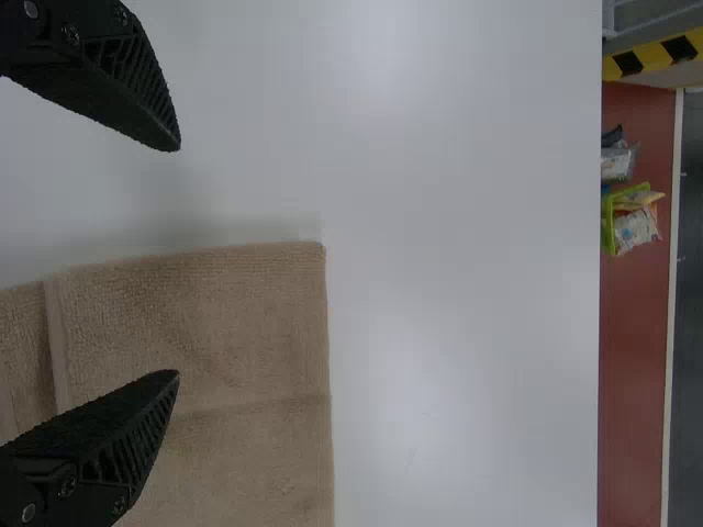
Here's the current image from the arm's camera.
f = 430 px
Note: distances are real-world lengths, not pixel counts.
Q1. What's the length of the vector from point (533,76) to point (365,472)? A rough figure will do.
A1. 40 cm

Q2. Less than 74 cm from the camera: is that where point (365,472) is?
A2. yes

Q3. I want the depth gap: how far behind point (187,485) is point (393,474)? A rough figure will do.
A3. 11 cm

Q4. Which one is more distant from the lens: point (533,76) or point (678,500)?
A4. point (678,500)

